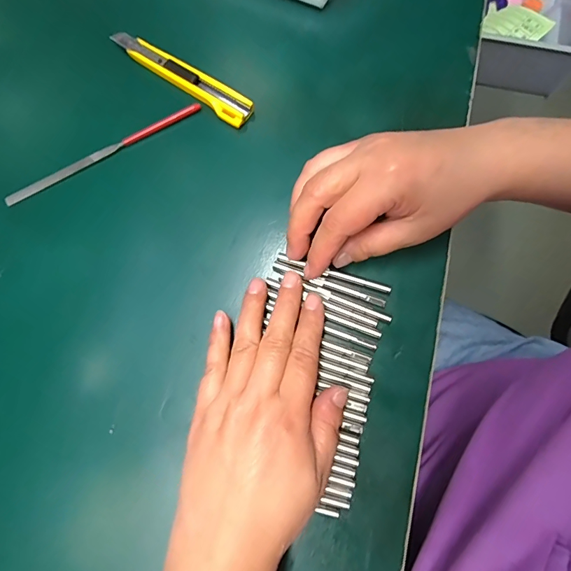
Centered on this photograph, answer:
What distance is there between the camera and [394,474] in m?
0.237

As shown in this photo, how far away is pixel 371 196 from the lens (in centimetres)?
21.7

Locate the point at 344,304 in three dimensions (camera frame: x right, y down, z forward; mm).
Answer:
(39, 13, 260)

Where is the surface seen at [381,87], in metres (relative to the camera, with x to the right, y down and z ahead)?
(0.081, -0.167, 0.331)

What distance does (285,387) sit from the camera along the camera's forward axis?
0.220 meters

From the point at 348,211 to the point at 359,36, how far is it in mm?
197

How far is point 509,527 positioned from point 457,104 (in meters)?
0.284

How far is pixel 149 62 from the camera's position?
0.311 metres

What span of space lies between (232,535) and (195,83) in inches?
11.89

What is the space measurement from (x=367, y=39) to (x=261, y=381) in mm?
291

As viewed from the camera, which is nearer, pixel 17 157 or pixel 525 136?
pixel 525 136

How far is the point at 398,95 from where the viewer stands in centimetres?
32.7

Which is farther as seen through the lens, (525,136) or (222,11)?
(222,11)

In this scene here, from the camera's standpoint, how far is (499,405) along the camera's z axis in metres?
0.246

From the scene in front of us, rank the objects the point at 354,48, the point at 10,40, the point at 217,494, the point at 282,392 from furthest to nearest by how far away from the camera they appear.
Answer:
1. the point at 10,40
2. the point at 354,48
3. the point at 282,392
4. the point at 217,494

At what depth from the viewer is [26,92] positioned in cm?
42.6

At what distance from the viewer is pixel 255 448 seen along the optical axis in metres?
0.202

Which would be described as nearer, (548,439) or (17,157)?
(548,439)

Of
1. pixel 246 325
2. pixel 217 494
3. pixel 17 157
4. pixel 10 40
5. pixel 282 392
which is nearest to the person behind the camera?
pixel 217 494

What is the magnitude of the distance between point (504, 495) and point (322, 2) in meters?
0.365

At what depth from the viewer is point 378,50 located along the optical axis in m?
0.328

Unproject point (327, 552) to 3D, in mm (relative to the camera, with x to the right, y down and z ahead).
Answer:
(25, 156, 230)

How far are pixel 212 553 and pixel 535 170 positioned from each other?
0.269 m
